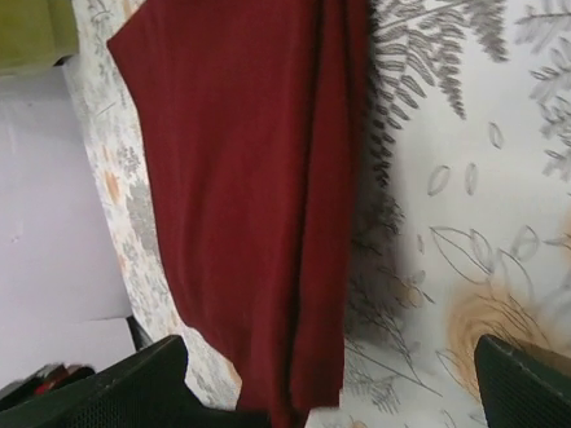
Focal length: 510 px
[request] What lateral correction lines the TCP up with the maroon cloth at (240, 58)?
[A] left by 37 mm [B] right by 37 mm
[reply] [A]
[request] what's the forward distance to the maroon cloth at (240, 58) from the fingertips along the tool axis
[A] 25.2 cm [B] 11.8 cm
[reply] [B]
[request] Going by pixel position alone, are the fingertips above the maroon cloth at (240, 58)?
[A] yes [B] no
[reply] [B]
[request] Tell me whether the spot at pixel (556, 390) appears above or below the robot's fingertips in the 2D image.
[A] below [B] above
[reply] [A]
